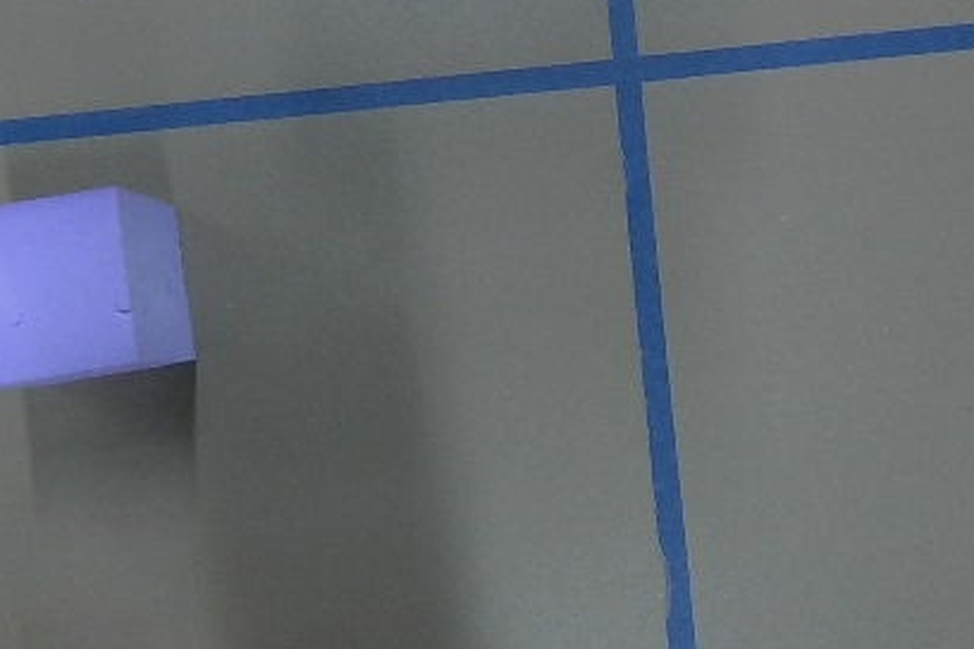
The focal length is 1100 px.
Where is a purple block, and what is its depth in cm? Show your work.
Pixel: (68, 289)
Endpoints: (51, 198), (79, 378)
Span in the image = √((79 − 51)² + (378 − 198)²) = 182 px
True span ≈ 5.9 cm
Distance = focal length × true span ÷ span in the image = 1100 × 5.9 ÷ 182 = 35.7 cm
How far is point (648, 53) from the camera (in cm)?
41.9
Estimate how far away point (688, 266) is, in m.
0.41
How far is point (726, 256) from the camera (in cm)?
41.2
